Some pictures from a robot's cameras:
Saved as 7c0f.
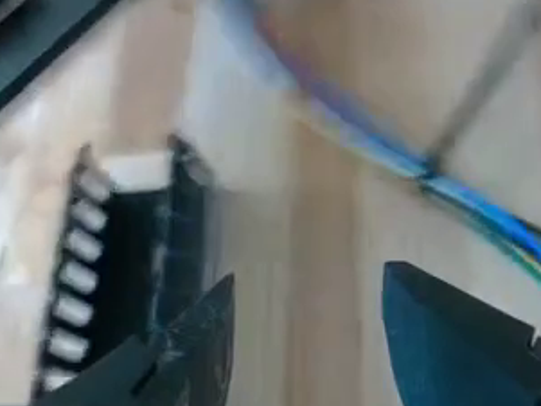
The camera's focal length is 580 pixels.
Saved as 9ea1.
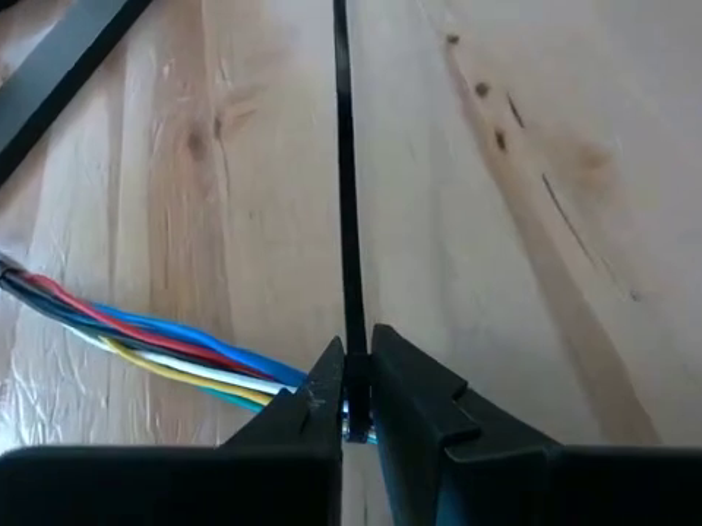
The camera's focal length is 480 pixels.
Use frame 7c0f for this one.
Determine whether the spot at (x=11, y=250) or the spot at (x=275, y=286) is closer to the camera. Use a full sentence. Of the spot at (x=11, y=250) and the spot at (x=275, y=286), the lower depth value goes to the spot at (x=275, y=286).
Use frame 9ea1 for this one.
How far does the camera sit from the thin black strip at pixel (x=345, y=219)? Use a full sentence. Seen from the camera, the thin black strip at pixel (x=345, y=219) lies at a depth of 14.2 cm.
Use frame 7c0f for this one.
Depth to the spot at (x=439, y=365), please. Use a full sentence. From the lens, the spot at (x=439, y=365) is about 8.2 cm away.
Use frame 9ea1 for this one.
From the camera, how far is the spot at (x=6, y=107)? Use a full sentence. The spot at (x=6, y=107) has a depth from the camera of 23.0 cm.
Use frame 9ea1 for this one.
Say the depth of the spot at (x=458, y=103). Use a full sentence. In camera coordinates, the spot at (x=458, y=103) has a depth of 15.0 cm.
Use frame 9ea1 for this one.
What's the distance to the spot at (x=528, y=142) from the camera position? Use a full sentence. Relative to the camera, the spot at (x=528, y=142) sits at a depth of 13.5 cm.
